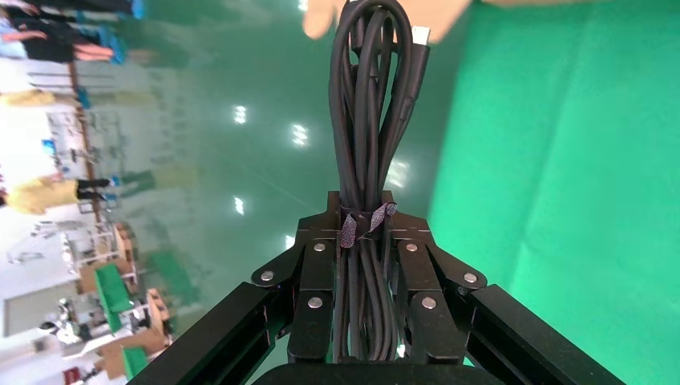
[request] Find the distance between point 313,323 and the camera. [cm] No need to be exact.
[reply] That's 9cm.
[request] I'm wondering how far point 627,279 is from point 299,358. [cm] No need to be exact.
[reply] My estimate is 35cm.
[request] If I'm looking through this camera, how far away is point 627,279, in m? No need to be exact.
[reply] The depth is 0.30m.
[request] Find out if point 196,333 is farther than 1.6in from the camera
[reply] yes
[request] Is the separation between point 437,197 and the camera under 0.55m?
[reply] yes
